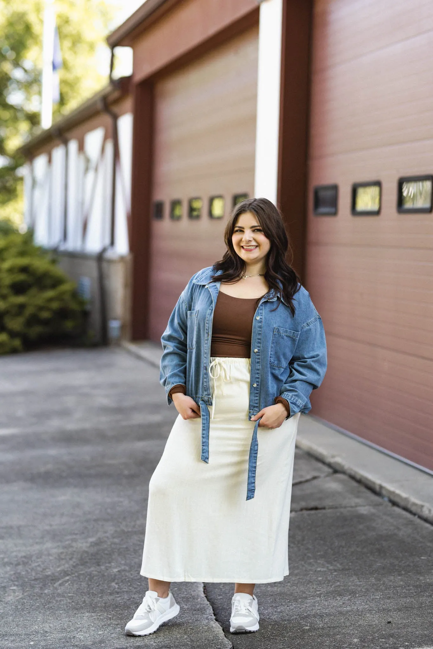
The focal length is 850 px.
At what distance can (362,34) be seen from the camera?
6672 mm

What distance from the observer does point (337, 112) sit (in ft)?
23.2

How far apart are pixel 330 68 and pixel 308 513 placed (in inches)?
156

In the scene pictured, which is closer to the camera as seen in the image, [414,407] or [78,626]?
[78,626]

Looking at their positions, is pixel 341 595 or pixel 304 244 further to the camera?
pixel 304 244

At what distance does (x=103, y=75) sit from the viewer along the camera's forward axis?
3388 centimetres

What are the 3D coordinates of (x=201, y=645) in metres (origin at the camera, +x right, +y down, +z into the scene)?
(-0.06, 1.26, 3.35)

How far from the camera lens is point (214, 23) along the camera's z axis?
9297 mm

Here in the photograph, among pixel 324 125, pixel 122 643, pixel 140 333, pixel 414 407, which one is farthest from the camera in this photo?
pixel 140 333

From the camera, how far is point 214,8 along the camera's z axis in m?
9.26

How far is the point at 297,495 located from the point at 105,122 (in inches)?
410

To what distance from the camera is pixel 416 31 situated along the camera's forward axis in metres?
5.91

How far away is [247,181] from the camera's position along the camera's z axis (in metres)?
9.01

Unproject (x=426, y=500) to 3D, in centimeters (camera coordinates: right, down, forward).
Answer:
(124, 103, 503)

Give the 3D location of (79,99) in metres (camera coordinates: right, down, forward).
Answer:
(-5.20, -8.56, 32.53)

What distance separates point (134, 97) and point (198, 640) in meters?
10.3

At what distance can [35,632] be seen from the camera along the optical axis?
3441mm

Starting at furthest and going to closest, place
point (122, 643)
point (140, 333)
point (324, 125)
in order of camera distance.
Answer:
point (140, 333) → point (324, 125) → point (122, 643)

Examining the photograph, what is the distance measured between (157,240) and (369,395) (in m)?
6.42

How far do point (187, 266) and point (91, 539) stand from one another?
261 inches

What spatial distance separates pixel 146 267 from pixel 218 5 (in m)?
4.51

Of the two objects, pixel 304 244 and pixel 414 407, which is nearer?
pixel 414 407

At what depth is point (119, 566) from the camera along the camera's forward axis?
4.23 meters
